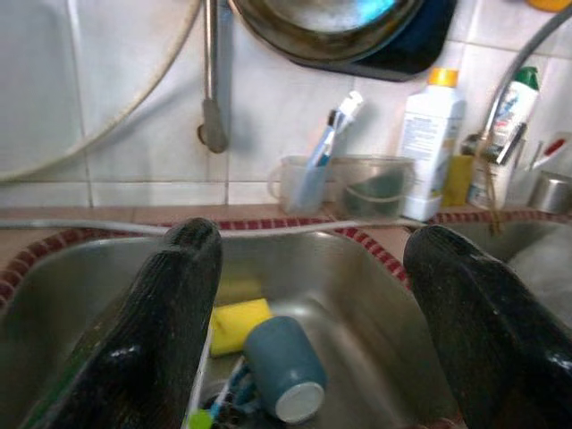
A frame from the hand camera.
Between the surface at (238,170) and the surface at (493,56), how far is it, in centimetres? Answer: Around 47.9 cm, point to point.
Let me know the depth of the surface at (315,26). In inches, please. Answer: The surface at (315,26) sits about 17.3 in away.
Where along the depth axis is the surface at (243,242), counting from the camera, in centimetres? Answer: The surface at (243,242) sits about 49.6 cm away.
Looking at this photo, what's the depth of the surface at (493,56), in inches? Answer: Roughly 24.1 in.
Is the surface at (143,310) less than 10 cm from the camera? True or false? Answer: true
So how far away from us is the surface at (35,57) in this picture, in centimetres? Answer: Depth: 42.4 cm.
